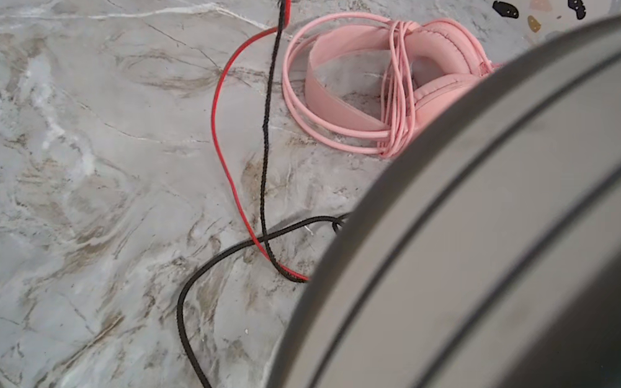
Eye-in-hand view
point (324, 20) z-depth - 51 cm
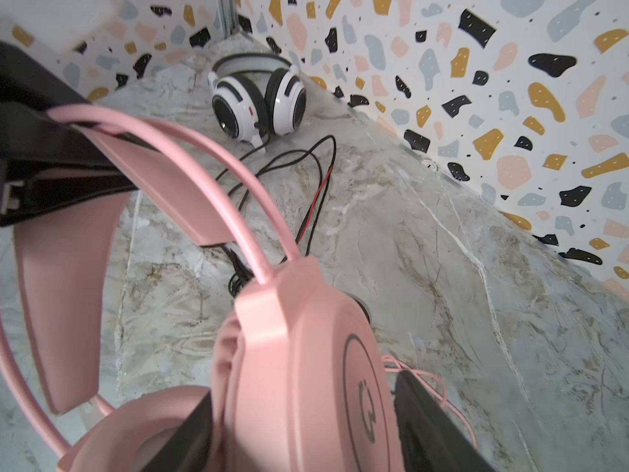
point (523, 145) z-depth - 42 cm
